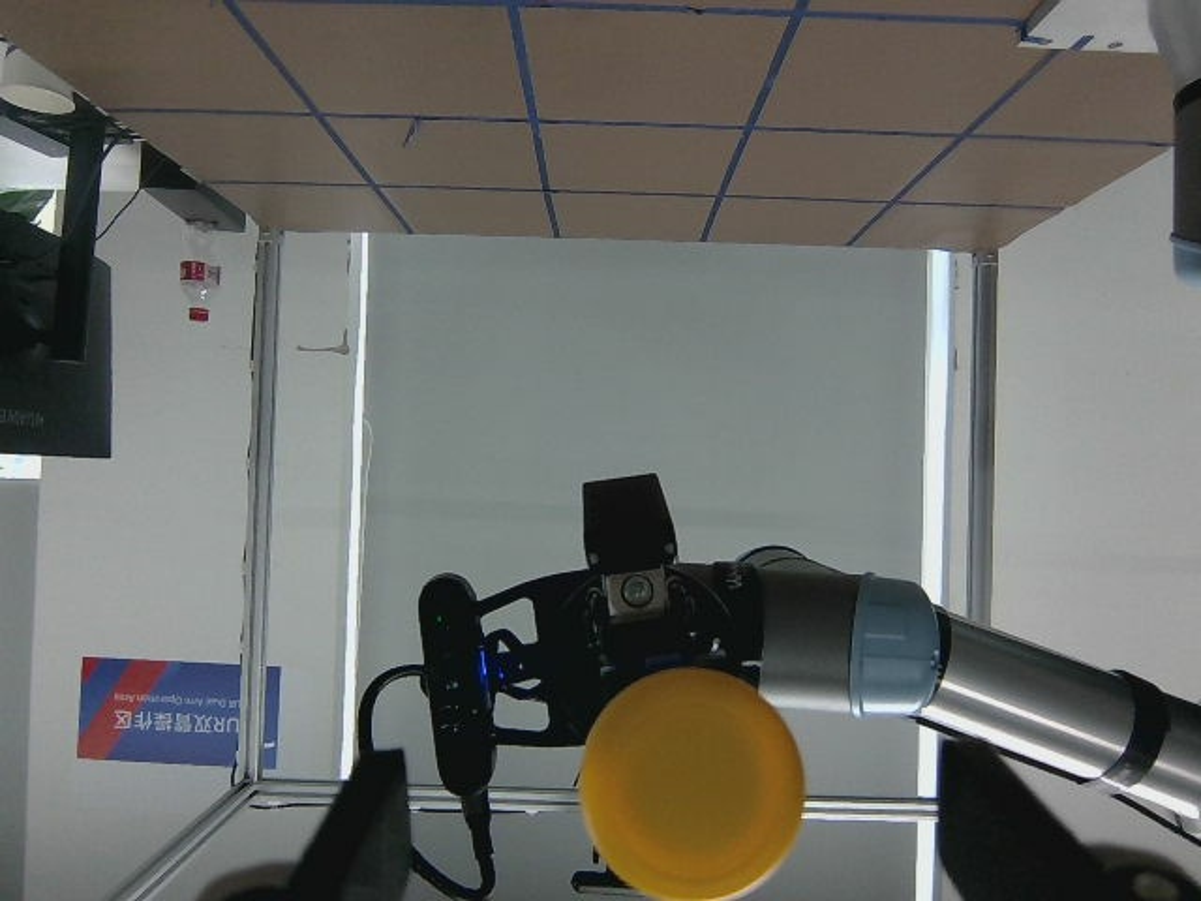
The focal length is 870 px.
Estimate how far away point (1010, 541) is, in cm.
242.2
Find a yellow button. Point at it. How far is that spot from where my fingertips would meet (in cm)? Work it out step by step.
Where the fingertips would meet: pixel (668, 764), depth ≈ 16.0 cm
Yellow button: pixel (689, 774), depth ≈ 14.9 cm
Forward = object depth - fingertip depth = 14.9 - 16.0 = -1.1 cm
Right of the fingertips ≈ 0.3 cm
Down from the fingertips ≈ -0.2 cm
Total distance = √(forward² + right² + down²) = √((-1.1)² + 0.3² + (-0.2)²) = 1.2 cm
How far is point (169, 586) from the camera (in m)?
2.504
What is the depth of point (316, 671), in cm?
257.8
